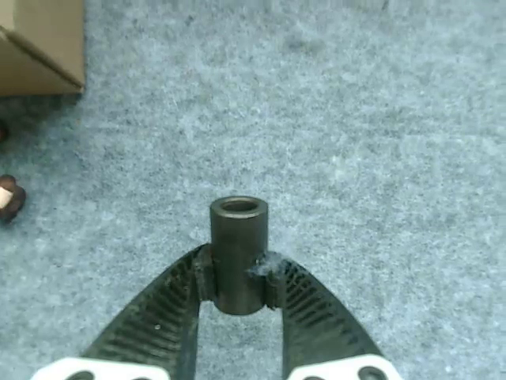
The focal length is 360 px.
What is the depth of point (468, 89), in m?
0.16
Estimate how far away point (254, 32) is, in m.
0.16
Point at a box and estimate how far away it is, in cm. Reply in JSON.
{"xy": [41, 31], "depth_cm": 12.5}
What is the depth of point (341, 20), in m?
0.16
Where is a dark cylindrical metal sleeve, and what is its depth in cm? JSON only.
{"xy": [239, 235], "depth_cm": 10.6}
